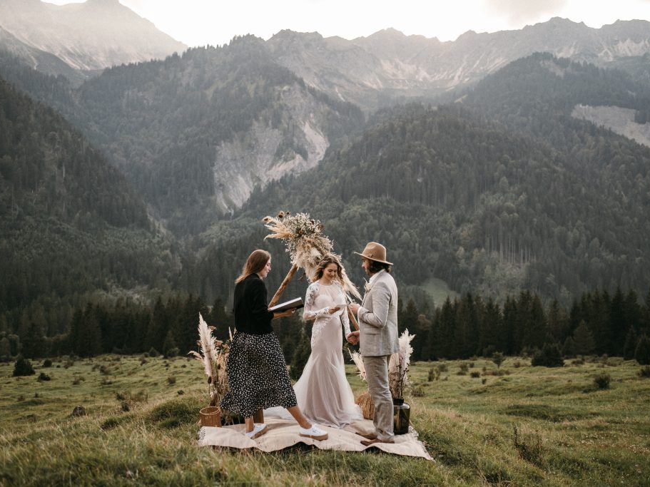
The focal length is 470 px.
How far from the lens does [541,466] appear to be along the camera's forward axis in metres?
12.3

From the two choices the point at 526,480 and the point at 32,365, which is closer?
the point at 526,480

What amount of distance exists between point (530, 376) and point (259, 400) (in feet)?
113

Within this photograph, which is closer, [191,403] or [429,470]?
[429,470]

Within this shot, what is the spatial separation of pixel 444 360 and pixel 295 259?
215 ft

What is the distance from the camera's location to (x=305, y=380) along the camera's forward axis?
11.5 m

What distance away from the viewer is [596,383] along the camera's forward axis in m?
29.2

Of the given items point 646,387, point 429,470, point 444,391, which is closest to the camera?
point 429,470

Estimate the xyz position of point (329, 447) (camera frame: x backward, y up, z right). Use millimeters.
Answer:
(-9489, -4160, 87)

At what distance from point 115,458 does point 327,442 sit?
4.40 m

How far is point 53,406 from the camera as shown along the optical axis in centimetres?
3847

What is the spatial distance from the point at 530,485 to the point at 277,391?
5898 millimetres

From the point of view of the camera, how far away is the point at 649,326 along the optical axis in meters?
68.8

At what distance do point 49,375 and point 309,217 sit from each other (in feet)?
184

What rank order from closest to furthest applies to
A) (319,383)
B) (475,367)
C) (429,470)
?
(429,470) < (319,383) < (475,367)

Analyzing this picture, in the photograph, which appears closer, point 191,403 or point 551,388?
point 191,403

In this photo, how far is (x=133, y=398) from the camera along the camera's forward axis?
31.3m

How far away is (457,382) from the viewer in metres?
39.1

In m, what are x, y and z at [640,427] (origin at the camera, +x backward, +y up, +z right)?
(-17.36, -6.87, 11.75)

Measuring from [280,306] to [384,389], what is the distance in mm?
2868

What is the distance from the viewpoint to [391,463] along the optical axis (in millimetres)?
9042

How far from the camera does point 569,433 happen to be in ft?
55.8

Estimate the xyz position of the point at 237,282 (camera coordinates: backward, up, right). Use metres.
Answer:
(-10.19, -0.85, -1.90)
